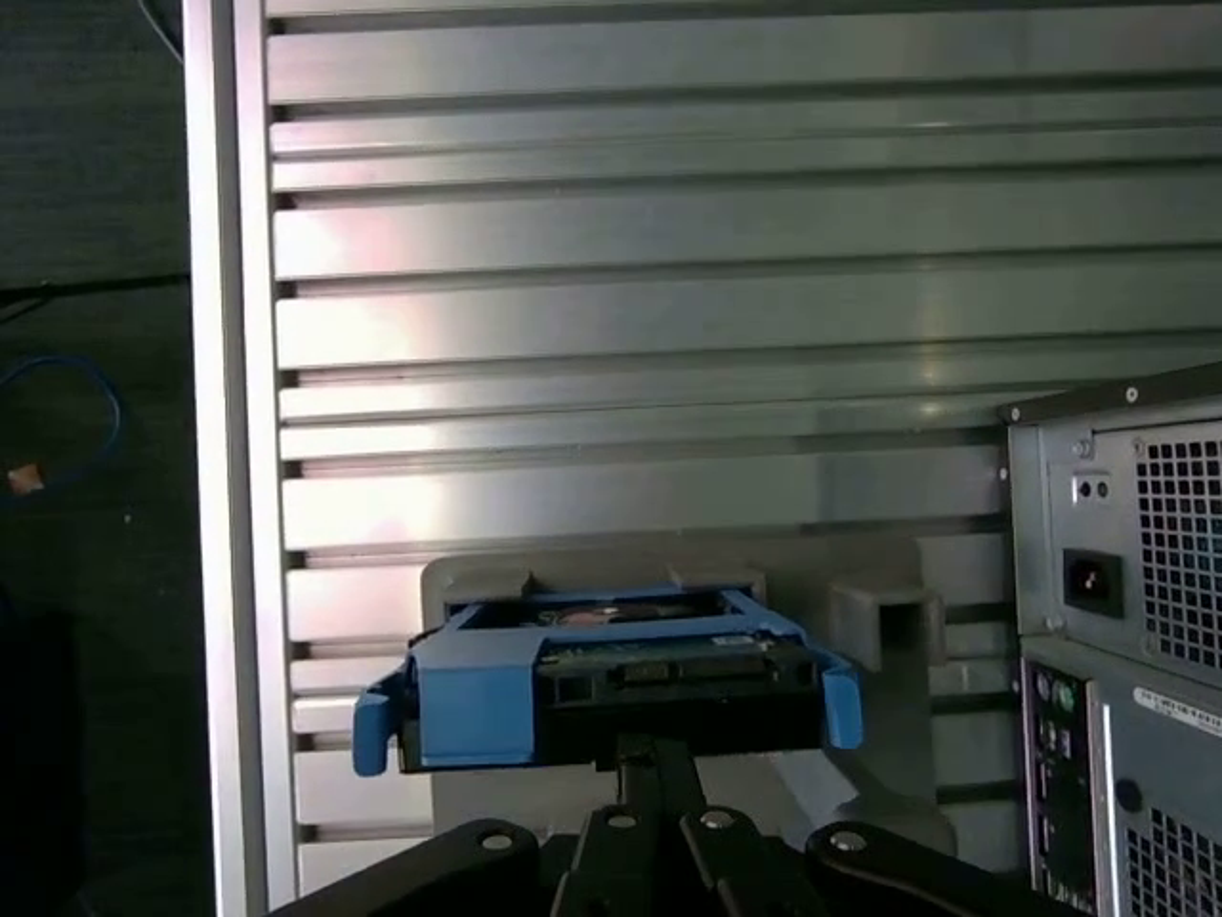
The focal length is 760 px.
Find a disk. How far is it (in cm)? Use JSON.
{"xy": [611, 688], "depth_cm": 17.7}
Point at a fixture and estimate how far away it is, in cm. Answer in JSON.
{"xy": [860, 610], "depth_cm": 29.8}
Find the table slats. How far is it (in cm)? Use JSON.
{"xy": [631, 287], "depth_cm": 33.5}
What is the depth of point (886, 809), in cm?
19.7
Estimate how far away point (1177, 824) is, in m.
0.241
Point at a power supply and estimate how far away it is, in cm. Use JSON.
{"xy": [1125, 575], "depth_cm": 27.9}
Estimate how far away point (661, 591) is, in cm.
30.6
